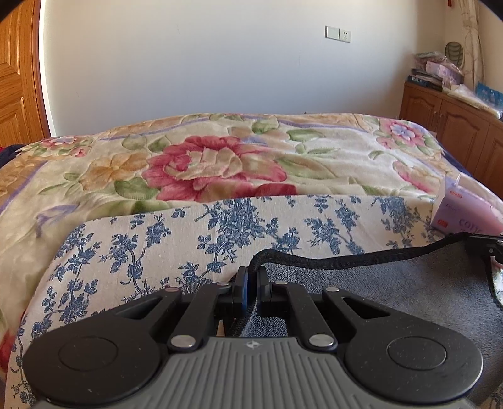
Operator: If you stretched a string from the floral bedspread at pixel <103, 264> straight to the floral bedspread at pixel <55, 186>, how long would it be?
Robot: 30.9 centimeters
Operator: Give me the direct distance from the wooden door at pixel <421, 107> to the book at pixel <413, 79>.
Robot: 22.8 centimeters
